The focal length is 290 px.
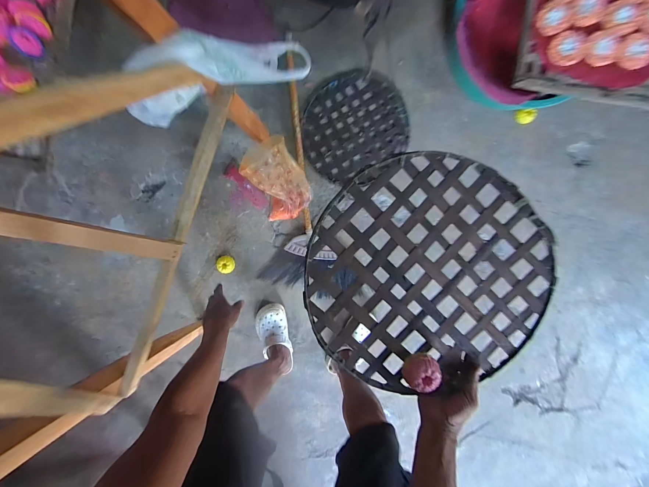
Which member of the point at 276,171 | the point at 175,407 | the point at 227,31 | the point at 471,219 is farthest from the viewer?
the point at 227,31

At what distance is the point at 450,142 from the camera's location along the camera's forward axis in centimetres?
96.5

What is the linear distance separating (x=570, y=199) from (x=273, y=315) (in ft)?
3.574

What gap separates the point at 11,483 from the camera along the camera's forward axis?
101.1 cm

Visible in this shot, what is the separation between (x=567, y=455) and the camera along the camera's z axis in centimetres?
101.2

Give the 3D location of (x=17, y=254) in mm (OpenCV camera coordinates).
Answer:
(-1018, 36, 966)

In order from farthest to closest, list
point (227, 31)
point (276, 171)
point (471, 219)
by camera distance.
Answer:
1. point (227, 31)
2. point (276, 171)
3. point (471, 219)

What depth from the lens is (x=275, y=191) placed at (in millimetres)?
876

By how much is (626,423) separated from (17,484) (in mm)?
2113

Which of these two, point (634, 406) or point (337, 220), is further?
point (634, 406)

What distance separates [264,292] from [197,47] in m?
0.754

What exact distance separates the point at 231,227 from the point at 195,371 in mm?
600

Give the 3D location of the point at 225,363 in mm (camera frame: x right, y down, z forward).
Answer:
(-339, 412, 1003)

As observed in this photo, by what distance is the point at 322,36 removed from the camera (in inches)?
37.20

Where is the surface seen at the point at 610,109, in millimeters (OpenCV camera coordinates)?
(922, -431, 943)

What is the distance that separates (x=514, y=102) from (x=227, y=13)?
35.33 inches

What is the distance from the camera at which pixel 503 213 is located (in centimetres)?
48.4

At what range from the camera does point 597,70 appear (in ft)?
2.406

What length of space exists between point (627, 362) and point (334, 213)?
1241mm

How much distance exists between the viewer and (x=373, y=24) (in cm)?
93.0

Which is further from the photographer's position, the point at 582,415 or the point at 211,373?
the point at 582,415

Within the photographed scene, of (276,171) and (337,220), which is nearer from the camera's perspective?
(337,220)

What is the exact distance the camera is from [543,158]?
3.263 ft
